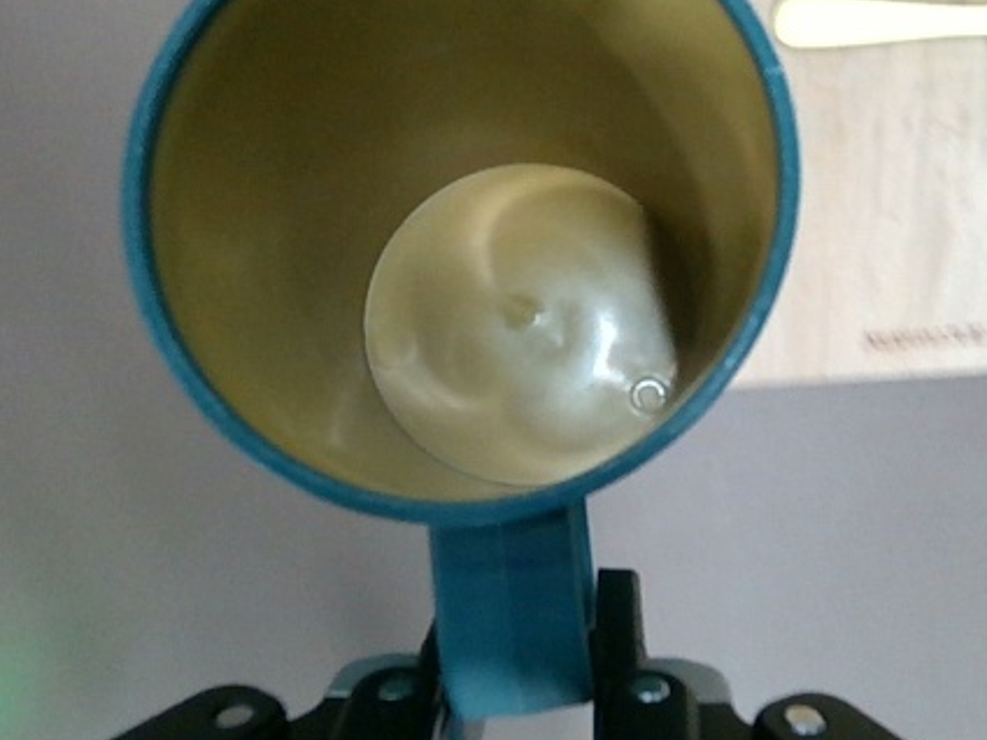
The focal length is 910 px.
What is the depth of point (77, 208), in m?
0.475
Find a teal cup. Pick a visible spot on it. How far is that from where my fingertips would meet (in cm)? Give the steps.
Where the fingertips would meet: pixel (544, 656), depth ~ 16.4 cm
Teal cup: pixel (462, 171), depth ~ 18.7 cm
Ahead = object depth - fingertip depth = 18.7 - 16.4 = 2.3 cm
Right of the fingertips ~ -1.8 cm
Down from the fingertips ~ -9.2 cm
Straight-line distance = sqrt(ahead**2 + right**2 + down**2) = sqrt(2.3**2 + (-1.8)**2 + (-9.2)**2) = 9.7 cm
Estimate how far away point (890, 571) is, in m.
0.593
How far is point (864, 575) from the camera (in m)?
0.593
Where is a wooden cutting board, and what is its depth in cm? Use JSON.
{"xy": [974, 240], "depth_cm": 48.2}
